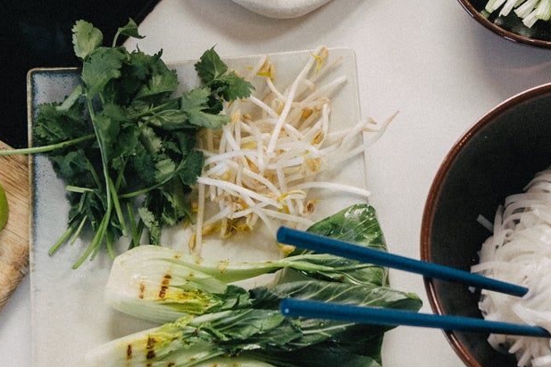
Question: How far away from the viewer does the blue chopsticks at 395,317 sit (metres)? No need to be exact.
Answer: Its depth is about 0.86 m.

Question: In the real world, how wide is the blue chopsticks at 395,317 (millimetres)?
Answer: 7 mm wide.

